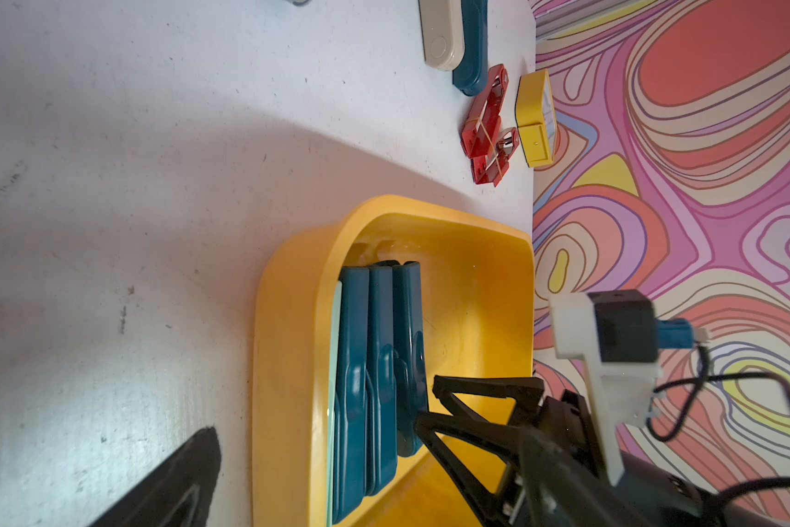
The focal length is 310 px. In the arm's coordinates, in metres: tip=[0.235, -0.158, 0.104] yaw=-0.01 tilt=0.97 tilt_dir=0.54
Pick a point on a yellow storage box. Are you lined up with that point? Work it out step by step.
Yellow storage box: pixel (420, 526)
Going straight down, the gripper lands at: (316, 424)
Offset right in the picture ≈ 0.146 m
Offset up in the picture ≈ -0.149 m
Picture right, in the arm's axes = (cos(yaw), sin(yaw)) = (cos(-0.01), sin(-0.01)) = (1.000, -0.010)
Picture up, in the arm's axes = (-sin(yaw), cos(yaw)) = (0.010, 1.000)
Move = offset right × picture right + offset up × picture up = 0.146 × (1.000, -0.010) + (-0.149) × (0.010, 1.000) = (0.145, -0.150) m
Target = tip + move = (0.235, -0.158) + (0.145, -0.150) = (0.380, -0.308) m
Distance to move = √(0.145² + (-0.150)²) = 0.209 m
Lined up (within 0.02 m)? 0.209 ≥ 0.02, so no
